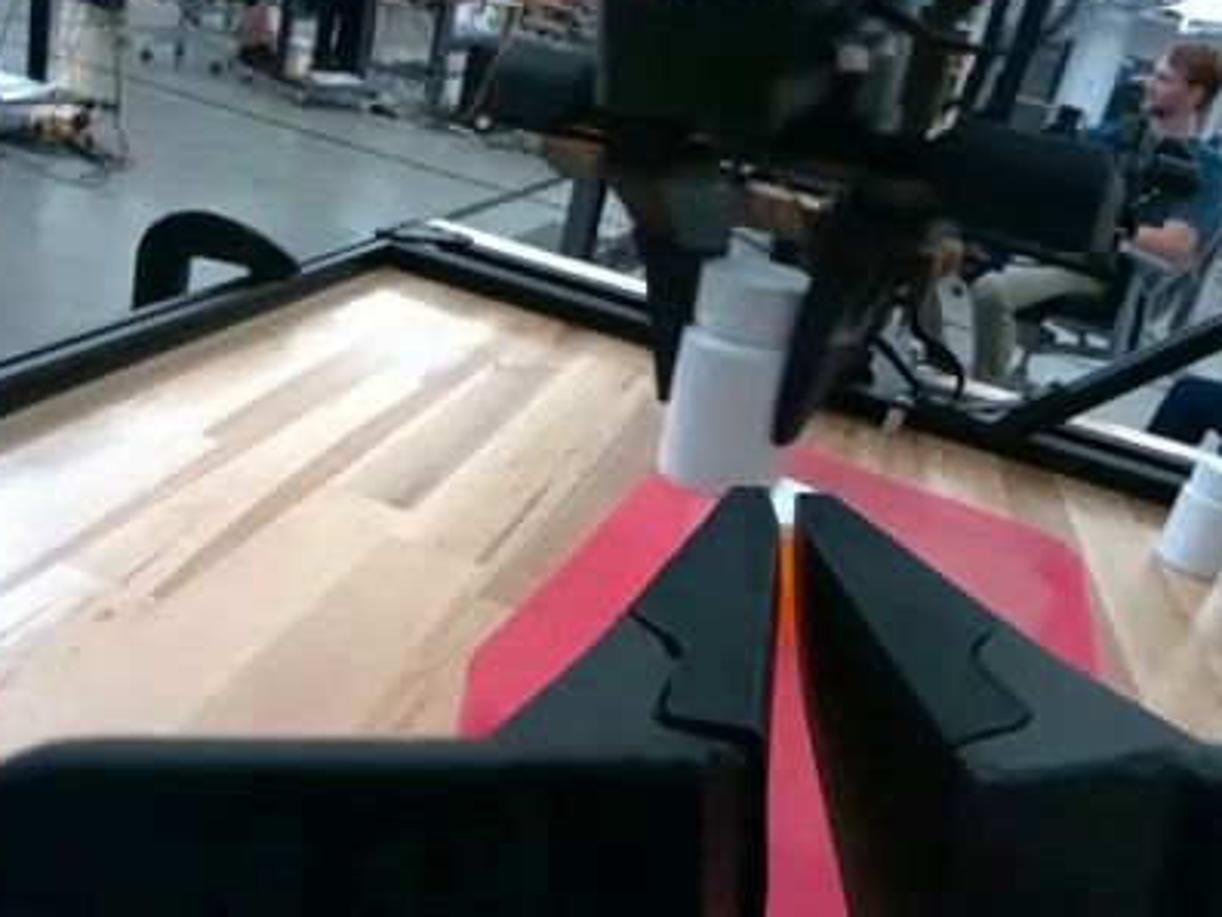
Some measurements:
The white cap near (x=752, y=287) measures 29mm across.
The range from the camera to the white bottle near (x=718, y=453) is 309mm.
